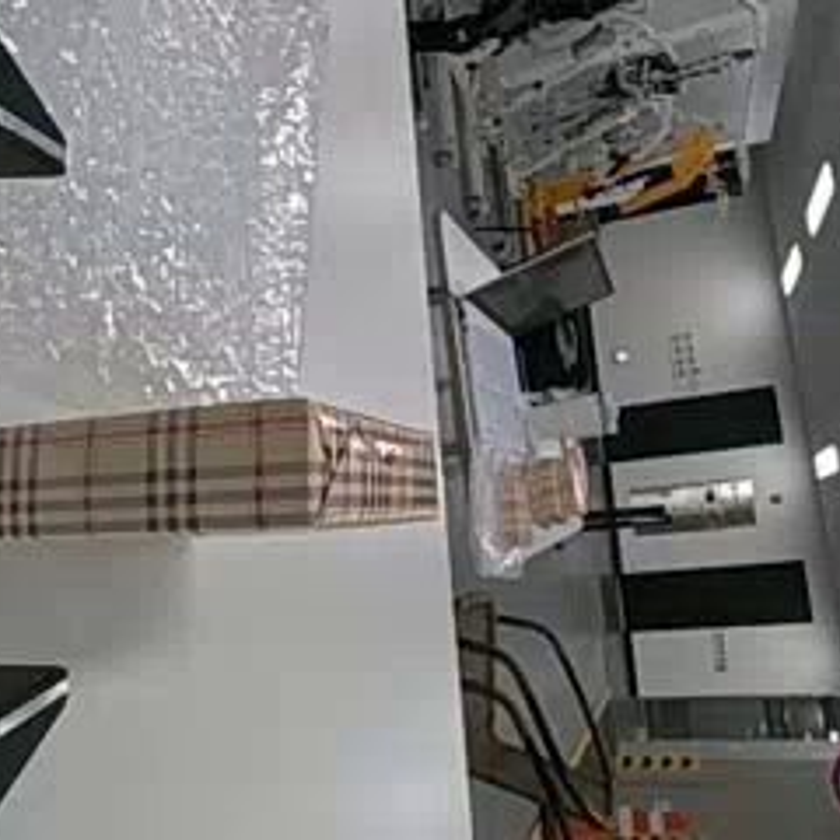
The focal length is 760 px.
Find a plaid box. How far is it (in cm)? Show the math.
Location: (173, 470)
Opposite edges: (199, 406), (206, 532)
Apparent size = sqrt((206 - 199)**2 + (532 - 406)**2) = 126 px
Real size ~ 3.1 cm
Depth = focal length * real size / apparent size = 760 * 3.1 / 126 = 18.7 cm
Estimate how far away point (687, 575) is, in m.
6.38
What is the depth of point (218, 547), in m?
0.31
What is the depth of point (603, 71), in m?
4.34
